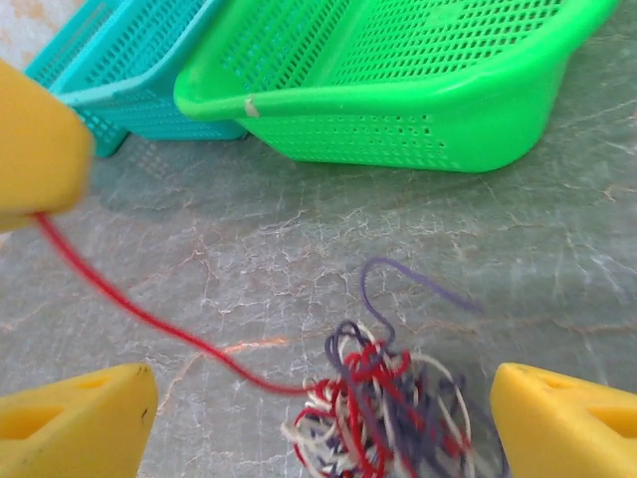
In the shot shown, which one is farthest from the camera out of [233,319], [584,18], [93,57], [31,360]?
[93,57]

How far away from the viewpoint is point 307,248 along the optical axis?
0.881 feet

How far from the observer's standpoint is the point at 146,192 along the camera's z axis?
42.7cm

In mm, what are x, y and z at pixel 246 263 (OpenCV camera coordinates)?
(-57, 21, 291)

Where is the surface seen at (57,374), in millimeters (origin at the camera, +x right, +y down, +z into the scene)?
(-235, 123, 341)

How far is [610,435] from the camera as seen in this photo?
0.201ft

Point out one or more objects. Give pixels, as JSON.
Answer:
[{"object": "cables", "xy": [383, 419]}, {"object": "red strand", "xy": [140, 314]}]

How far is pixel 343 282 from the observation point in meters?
0.239

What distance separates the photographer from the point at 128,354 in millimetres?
306

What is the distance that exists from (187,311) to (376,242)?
157mm

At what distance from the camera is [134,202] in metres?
0.430

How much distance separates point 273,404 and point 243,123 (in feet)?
0.586

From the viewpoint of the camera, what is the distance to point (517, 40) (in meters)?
0.259

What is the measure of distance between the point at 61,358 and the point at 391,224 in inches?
12.69

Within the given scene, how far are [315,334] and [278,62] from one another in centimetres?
23.1

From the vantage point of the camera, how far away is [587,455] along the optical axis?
0.204 feet

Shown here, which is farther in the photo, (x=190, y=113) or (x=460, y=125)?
(x=190, y=113)

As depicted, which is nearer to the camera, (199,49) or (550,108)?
(550,108)
